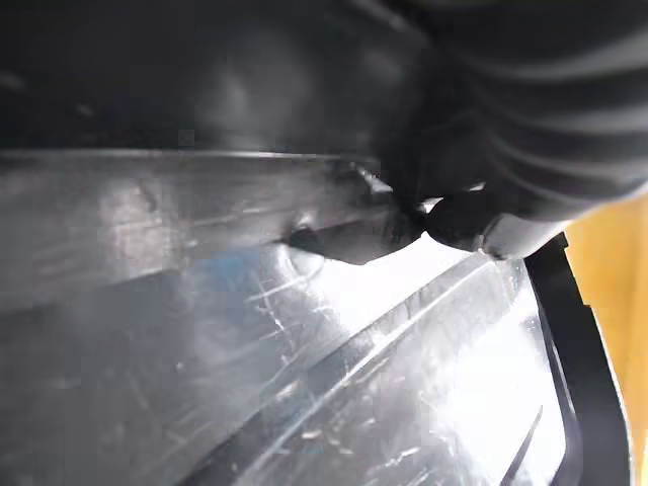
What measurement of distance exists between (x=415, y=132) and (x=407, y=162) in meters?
0.02

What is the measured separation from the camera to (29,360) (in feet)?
0.15

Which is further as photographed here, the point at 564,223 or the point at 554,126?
the point at 564,223

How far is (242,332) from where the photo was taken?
8.3 centimetres

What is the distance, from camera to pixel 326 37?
0.05 meters

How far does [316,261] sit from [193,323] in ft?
0.14

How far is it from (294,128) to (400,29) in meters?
0.07

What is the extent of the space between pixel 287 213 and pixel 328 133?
40 mm

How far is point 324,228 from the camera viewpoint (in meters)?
0.11

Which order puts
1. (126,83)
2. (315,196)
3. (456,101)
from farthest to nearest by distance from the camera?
(315,196), (456,101), (126,83)

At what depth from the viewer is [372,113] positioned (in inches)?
3.58

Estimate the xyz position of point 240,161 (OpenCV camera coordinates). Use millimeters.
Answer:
(-26, -26, 84)

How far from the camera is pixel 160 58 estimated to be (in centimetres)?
4.7

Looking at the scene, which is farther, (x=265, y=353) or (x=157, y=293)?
(x=265, y=353)

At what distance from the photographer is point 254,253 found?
78 millimetres

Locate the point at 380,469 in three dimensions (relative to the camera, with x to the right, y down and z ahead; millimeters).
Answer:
(14, 71, 102)

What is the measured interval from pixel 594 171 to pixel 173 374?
0.09 metres

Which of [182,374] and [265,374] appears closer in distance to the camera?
[182,374]

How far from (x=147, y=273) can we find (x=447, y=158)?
0.09 m

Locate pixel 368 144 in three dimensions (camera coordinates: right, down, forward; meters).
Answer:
(0.011, -0.039, 0.109)

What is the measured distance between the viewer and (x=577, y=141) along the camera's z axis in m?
0.06

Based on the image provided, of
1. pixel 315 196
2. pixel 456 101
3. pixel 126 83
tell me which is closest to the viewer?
pixel 126 83

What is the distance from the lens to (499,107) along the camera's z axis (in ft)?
0.17
